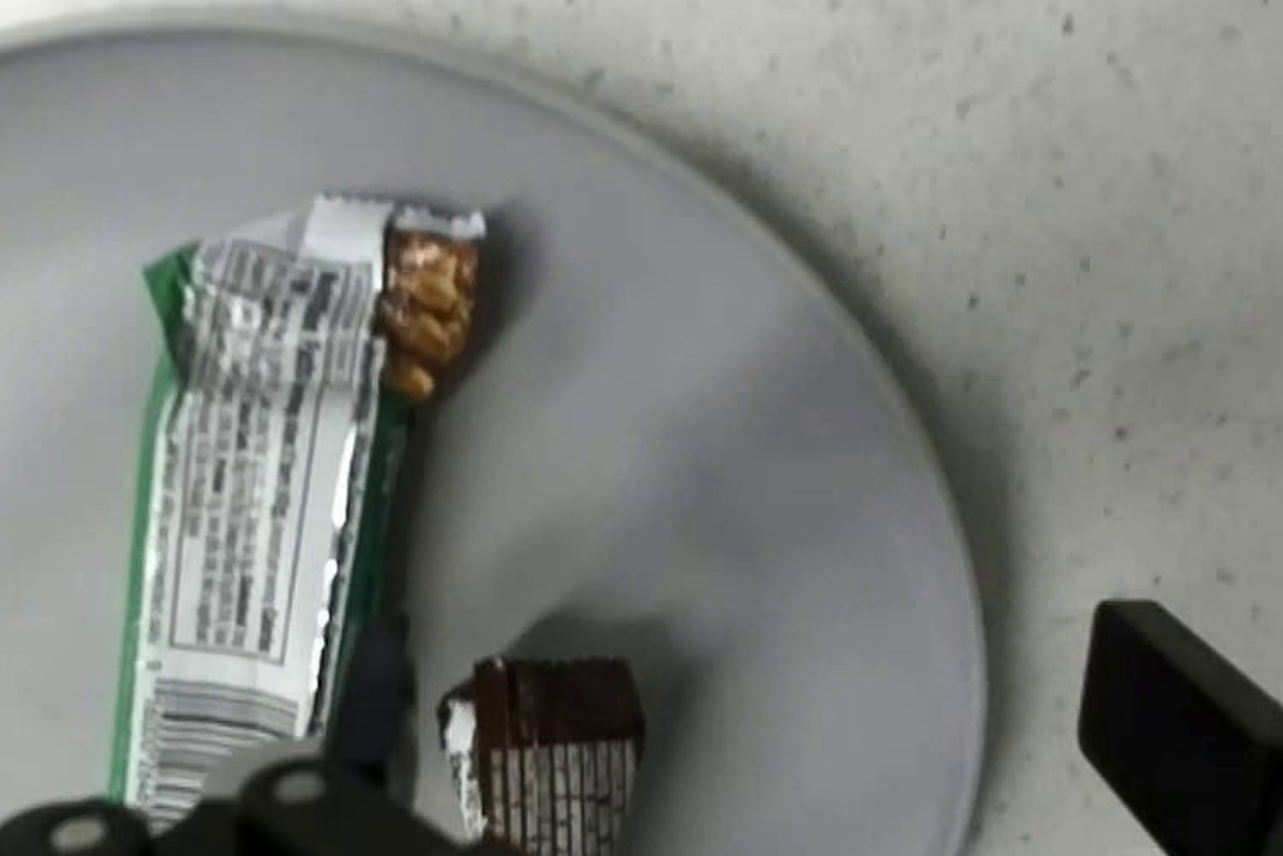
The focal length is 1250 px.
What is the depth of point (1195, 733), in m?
0.13
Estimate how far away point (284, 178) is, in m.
0.20
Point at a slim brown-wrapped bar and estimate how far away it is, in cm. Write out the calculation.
Pixel: (540, 725)
Opposite edges: (451, 775), (634, 775)
Apparent size = 634 - 451 = 183 px
True size ≈ 3.3 cm
Depth = focal length × true size / apparent size = 1250 × 3.3 / 183 = 22.5 cm
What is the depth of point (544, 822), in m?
0.22
